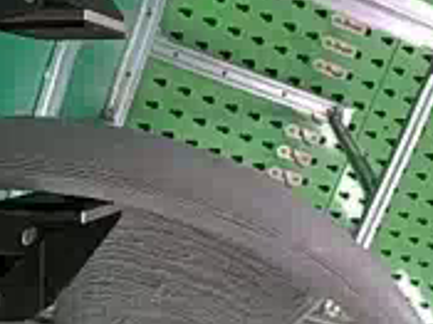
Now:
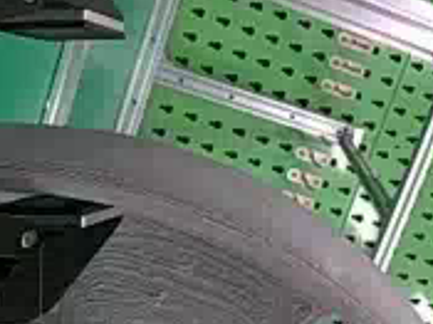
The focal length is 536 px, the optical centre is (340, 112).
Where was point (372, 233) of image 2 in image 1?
[357, 210]
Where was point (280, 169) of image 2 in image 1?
[270, 145]
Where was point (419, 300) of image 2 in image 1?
[401, 276]
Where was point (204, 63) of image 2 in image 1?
[198, 38]
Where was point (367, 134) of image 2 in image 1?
[356, 114]
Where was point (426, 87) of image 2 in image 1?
[416, 70]
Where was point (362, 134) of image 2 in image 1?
[351, 114]
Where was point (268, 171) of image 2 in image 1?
[258, 146]
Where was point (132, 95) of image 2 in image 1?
[126, 67]
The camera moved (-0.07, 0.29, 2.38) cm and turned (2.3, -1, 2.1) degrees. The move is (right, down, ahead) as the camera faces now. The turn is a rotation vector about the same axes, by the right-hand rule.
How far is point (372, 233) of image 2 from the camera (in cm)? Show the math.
Match in image 1: (357, 210)
Lens distortion: small
With the camera's turn undone = (357, 210) rotated by (-2.3, 1, -2.1) degrees = (371, 232)
Parallax in x = 371 - 372 = -1 px, too small to triangulate
Estimated depth ≈ 117.3 cm
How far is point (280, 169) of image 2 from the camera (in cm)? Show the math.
Match in image 1: (270, 145)
Lens distortion: small
With the camera's turn undone = (270, 145) rotated by (-2.3, 1, -2.1) degrees = (281, 169)
Parallax in x = 281 - 280 = 1 px, too small to triangulate
Estimated depth ≈ 111.3 cm
